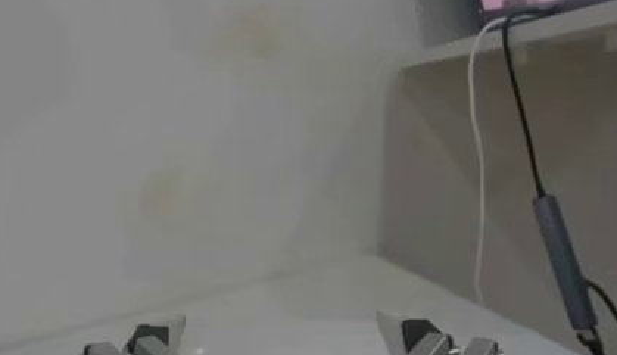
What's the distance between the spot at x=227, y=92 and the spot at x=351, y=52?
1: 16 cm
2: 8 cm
1: 16 cm
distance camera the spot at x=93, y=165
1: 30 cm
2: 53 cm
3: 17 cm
2: 53 cm
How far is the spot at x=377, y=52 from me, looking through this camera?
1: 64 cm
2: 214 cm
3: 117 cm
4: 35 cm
1: 64 cm
